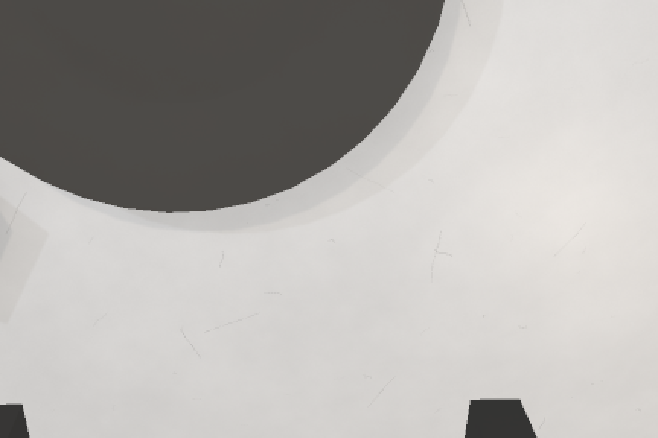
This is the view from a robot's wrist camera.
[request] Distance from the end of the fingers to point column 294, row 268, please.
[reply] roughly 276 mm
